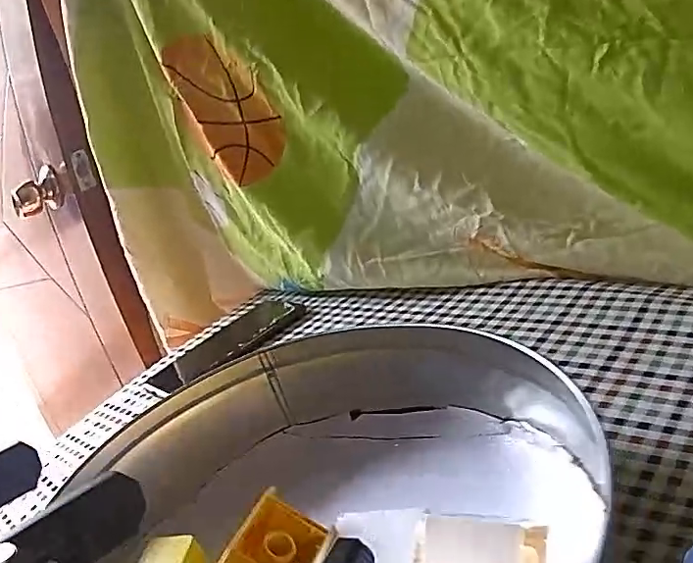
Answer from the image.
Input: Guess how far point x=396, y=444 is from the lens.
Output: It's roughly 31.9 centimeters from the lens.
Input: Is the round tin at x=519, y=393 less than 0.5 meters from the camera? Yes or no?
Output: yes
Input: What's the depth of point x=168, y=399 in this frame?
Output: It's roughly 33.9 centimeters from the lens.
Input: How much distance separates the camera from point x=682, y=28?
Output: Depth: 29.9 centimeters.
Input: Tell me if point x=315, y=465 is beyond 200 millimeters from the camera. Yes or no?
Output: yes
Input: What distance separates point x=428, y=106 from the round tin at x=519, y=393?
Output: About 26.7 centimeters, straight-line.
